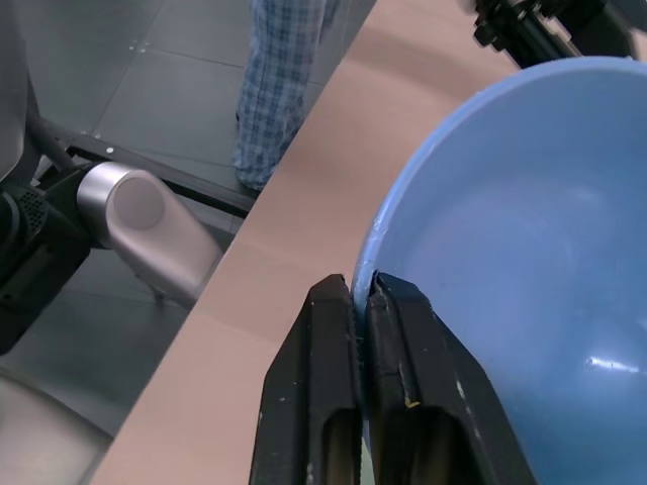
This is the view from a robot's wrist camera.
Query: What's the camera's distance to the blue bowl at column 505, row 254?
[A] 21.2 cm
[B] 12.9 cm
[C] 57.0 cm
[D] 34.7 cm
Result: [B] 12.9 cm
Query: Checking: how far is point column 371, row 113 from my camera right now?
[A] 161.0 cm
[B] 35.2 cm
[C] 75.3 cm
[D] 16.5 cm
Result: [B] 35.2 cm
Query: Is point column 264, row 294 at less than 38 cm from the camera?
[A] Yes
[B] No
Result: [A] Yes
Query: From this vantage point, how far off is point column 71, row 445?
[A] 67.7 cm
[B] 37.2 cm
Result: [B] 37.2 cm
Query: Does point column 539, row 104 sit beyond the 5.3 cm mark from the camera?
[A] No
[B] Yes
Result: [B] Yes
